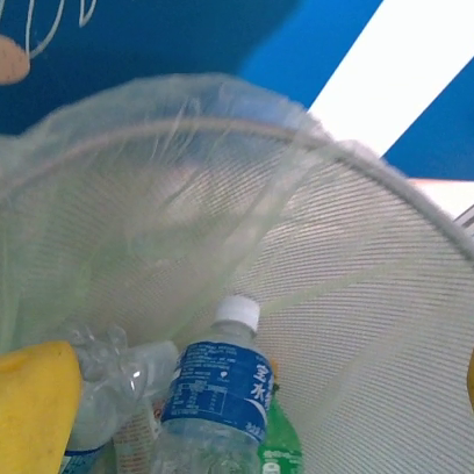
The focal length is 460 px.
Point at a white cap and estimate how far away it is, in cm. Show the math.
Pixel: (235, 308)
Edge pixels: (219, 305), (258, 316)
Span in the image = sqrt((258 - 219)^2 + (316 - 305)^2) = 41 px
True span ≈ 2.8 cm
Depth = focal length * true span / span in the image = 460 * 2.8 / 41 = 31.4 cm
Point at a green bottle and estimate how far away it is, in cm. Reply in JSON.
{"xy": [286, 455], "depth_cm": 28.4}
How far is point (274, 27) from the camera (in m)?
0.301
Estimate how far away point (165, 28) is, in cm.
27.7
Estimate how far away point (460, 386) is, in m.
0.231
